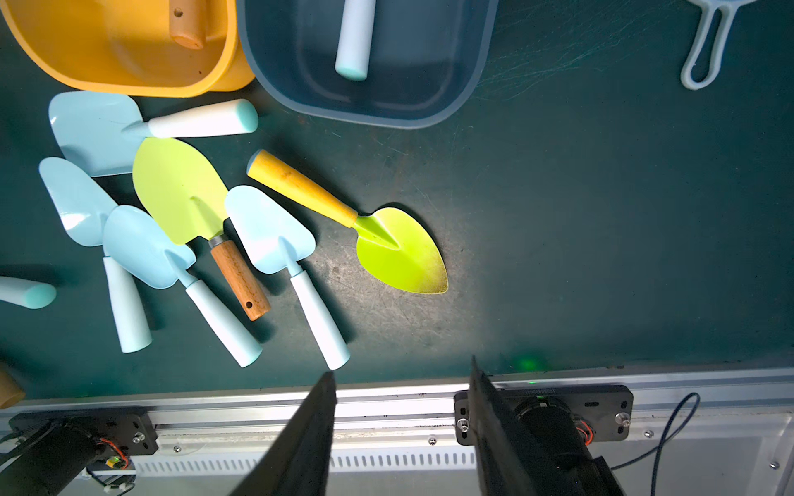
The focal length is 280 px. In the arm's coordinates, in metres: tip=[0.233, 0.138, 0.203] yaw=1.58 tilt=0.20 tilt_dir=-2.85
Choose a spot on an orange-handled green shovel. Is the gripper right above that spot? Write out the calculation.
Orange-handled green shovel: at (395, 246)
Going straight down, the gripper lands at: (414, 235)
Gap right in the picture ≈ -0.019 m
Gap up in the picture ≈ -0.012 m
Picture right, in the arm's axes = (cos(yaw), sin(yaw)) = (cos(1.58), sin(1.58)) = (-0.009, 1.000)
Picture up, in the arm's axes = (-sin(yaw), cos(yaw)) = (-1.000, -0.009)
Move = gap right × picture right + gap up × picture up = -0.019 × (-0.009, 1.000) + (-0.012) × (-1.000, -0.009) = (0.012, -0.019) m
New position = tip + move = (0.233, 0.138) + (0.012, -0.019) = (0.245, 0.119) m
Length of the move = √(0.012² + (-0.019)²) = 0.022 m
Lined up (within 0.02 m)? 0.022 ≥ 0.02, so no
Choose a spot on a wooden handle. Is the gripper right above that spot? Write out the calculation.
Wooden handle: at (269, 169)
Going straight down, the gripper lands at: (414, 235)
Gap right in the picture ≈ -0.125 m
Gap up in the picture ≈ 0.060 m
Picture right, in the arm's axes = (cos(yaw), sin(yaw)) = (cos(1.58), sin(1.58)) = (-0.009, 1.000)
Picture up, in the arm's axes = (-sin(yaw), cos(yaw)) = (-1.000, -0.009)
Move = gap right × picture right + gap up × picture up = -0.125 × (-0.009, 1.000) + 0.060 × (-1.000, -0.009) = (-0.059, -0.126) m
New position = tip + move = (0.233, 0.138) + (-0.059, -0.126) = (0.174, 0.012) m
Length of the move = √((-0.059)² + (-0.126)²) = 0.139 m
Lined up (within 0.02 m)? 0.139 ≥ 0.02, so no
